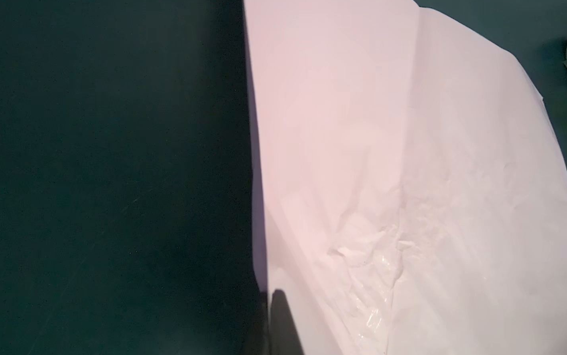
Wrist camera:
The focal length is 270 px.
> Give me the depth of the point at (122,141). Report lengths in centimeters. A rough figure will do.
Estimated at 19cm.
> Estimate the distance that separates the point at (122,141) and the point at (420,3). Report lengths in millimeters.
About 365mm apart.
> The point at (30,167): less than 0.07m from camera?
No
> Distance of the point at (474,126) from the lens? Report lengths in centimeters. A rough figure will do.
Estimated at 30cm.
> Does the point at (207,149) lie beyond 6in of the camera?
Yes
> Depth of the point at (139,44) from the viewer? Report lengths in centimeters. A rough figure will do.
20cm from the camera.
